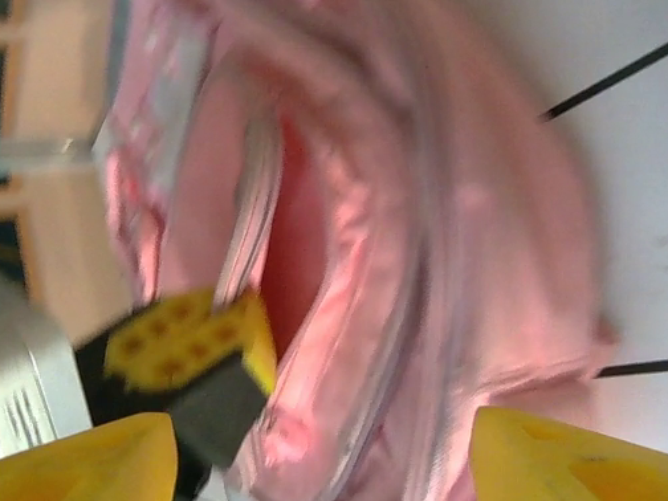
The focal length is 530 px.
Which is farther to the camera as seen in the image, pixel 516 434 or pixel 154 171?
pixel 154 171

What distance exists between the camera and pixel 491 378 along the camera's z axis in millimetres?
182

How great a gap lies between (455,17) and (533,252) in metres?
0.10

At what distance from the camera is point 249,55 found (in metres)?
0.24

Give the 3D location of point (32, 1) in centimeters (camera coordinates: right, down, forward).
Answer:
(-30.5, -25.1, 50.7)

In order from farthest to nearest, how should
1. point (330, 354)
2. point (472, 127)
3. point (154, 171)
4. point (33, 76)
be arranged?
point (33, 76) > point (154, 171) > point (330, 354) > point (472, 127)

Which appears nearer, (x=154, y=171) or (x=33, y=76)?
(x=154, y=171)

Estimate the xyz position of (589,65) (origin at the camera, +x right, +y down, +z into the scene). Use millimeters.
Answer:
(92, -67, 192)

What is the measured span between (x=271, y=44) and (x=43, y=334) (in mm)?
163

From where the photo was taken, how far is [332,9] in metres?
0.22

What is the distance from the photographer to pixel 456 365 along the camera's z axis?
178mm

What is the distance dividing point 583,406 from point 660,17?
5.52 inches

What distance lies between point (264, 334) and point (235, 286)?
0.02 m

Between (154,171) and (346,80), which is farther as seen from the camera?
(154,171)

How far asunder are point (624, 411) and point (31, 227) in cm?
79.2

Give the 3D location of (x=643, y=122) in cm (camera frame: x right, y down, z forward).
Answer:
(10.5, -4.3, 18.1)

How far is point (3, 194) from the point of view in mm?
745

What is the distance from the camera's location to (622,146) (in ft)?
0.61

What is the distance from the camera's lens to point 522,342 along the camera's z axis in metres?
0.18

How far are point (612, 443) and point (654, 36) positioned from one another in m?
0.15

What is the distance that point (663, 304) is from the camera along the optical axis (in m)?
0.18

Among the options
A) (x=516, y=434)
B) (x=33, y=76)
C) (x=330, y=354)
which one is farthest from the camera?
(x=33, y=76)

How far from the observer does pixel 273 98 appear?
0.727 feet
